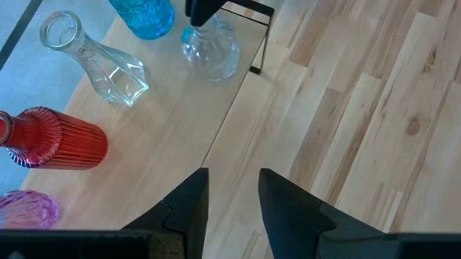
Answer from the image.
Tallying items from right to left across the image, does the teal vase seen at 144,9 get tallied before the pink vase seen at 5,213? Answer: Yes.
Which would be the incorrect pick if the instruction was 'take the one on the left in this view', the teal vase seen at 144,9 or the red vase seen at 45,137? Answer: The teal vase.
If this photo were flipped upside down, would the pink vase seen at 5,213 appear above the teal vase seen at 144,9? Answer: Yes.
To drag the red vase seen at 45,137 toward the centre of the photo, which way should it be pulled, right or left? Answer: Right.
